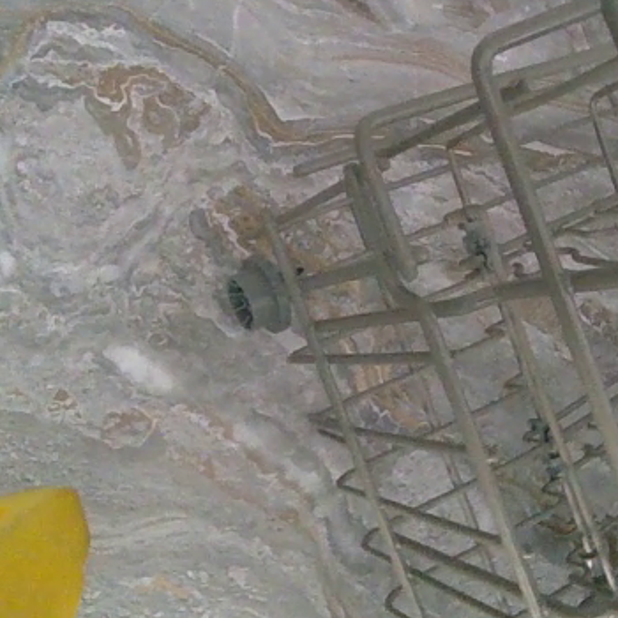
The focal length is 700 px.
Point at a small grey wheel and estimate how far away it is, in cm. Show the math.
Pixel: (255, 292)
Edges: (247, 257), (265, 329)
Size in the image = sqrt((265 - 247)^2 + (329 - 257)^2) = 74 px
Real size: about 3.4 cm
Depth = focal length * real size / size in the image = 700 * 3.4 / 74 = 32.2 cm
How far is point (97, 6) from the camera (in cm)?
31.8
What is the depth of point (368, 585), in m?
0.34
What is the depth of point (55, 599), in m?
0.09
